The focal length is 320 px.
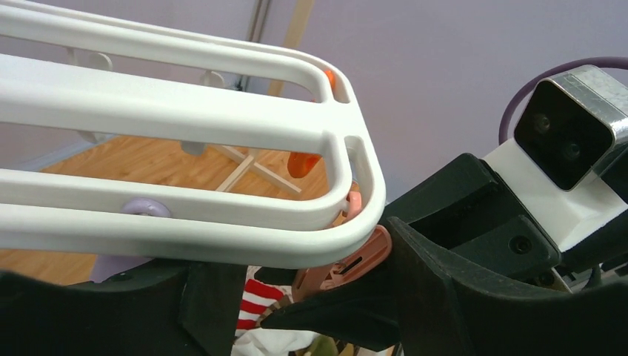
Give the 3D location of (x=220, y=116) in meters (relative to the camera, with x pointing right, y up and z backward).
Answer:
(-0.037, 0.024, -0.118)

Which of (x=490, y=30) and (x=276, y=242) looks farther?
(x=490, y=30)

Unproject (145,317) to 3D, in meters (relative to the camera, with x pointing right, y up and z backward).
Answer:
(-0.033, -0.026, -0.060)

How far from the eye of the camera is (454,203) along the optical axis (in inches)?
5.98

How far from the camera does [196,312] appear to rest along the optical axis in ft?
0.275

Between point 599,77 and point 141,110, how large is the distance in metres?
0.184

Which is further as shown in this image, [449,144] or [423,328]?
[449,144]

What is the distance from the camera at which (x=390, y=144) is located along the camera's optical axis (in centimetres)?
83.6

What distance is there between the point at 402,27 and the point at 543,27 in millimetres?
258

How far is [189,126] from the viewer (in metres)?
0.115

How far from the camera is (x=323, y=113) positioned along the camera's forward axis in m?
0.135

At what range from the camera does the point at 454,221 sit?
161 mm

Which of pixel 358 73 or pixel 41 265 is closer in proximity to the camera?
pixel 41 265

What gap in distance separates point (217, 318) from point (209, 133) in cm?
6.4

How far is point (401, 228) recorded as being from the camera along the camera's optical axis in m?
0.126

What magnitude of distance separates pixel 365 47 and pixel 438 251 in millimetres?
730

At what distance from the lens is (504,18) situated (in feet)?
1.934
